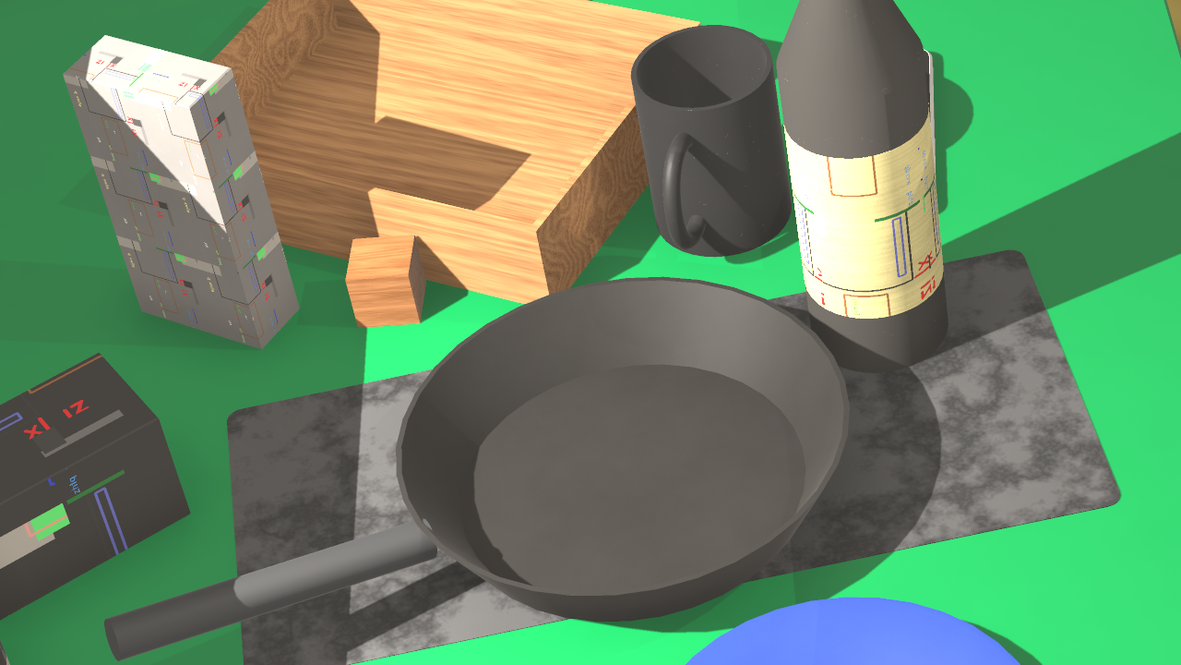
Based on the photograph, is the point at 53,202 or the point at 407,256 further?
the point at 53,202

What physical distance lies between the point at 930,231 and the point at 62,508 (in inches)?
18.99

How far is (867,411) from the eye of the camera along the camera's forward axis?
157.7cm

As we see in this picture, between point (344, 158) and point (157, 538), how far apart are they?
32.5 cm

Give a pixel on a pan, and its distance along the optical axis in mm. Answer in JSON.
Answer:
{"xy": [585, 461], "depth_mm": 1575}

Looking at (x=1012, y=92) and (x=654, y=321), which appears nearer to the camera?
(x=654, y=321)

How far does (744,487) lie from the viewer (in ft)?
5.059

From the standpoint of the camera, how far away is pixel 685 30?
5.517ft

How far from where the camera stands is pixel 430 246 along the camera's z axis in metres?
1.694

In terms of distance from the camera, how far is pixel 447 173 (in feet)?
5.856

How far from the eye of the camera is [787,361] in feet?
5.174

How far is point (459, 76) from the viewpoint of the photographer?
6.097ft

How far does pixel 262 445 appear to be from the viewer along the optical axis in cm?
162.9

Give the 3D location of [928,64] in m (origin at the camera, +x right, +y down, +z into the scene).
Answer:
(0.207, -0.164, 1.786)

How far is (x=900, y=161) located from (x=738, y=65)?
0.208 m

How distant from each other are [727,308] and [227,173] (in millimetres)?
287

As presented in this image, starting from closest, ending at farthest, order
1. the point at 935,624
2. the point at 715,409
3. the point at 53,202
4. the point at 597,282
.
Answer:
the point at 935,624
the point at 715,409
the point at 597,282
the point at 53,202

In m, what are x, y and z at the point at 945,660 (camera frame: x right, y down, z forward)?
(0.173, 0.160, 1.423)

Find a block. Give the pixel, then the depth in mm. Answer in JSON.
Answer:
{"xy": [386, 281], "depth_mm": 1668}
